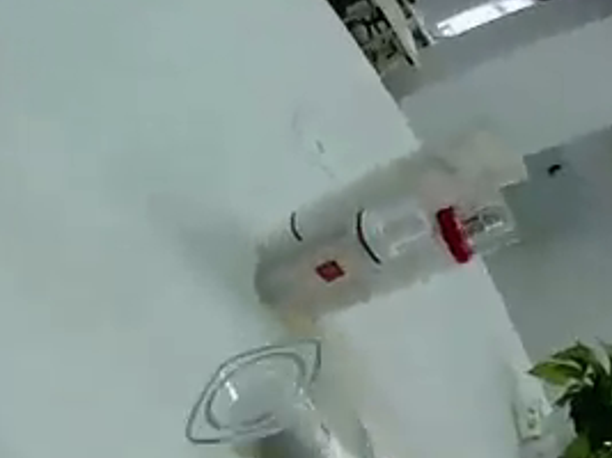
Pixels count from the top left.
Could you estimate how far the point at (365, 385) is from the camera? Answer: Estimated at 392 millimetres.
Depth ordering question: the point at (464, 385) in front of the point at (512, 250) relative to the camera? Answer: yep
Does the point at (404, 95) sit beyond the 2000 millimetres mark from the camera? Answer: yep
